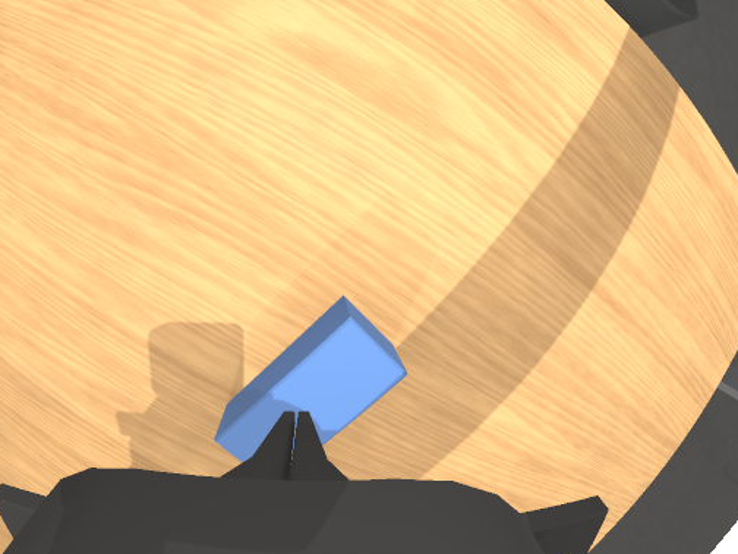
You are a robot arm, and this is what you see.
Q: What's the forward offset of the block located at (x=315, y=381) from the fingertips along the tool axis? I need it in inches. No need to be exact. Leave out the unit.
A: 3
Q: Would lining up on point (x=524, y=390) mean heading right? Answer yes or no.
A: Yes.
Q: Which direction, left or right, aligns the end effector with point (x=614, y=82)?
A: right
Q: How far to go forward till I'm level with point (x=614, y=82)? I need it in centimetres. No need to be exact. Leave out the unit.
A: 12
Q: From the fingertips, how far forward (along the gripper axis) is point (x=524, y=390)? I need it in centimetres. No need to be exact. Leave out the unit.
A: 12
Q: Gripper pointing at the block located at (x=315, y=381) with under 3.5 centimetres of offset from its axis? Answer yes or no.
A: Yes.
